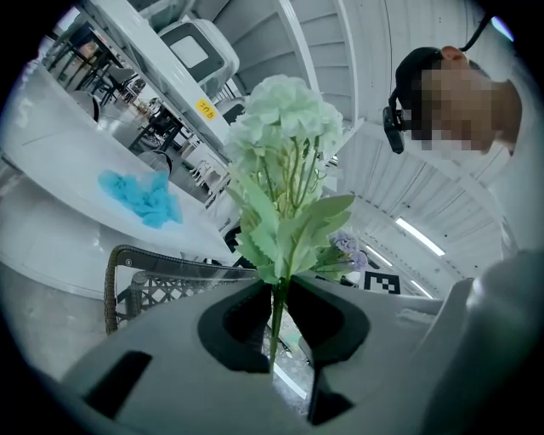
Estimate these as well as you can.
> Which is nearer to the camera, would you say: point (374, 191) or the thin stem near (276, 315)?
the thin stem near (276, 315)
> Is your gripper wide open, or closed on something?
Closed on something
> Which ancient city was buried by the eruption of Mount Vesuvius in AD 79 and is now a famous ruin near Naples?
Pompeii
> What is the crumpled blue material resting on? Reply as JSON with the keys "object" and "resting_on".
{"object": "crumpled blue material", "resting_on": "white surface"}
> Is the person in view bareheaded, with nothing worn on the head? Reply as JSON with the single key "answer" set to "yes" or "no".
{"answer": "no"}
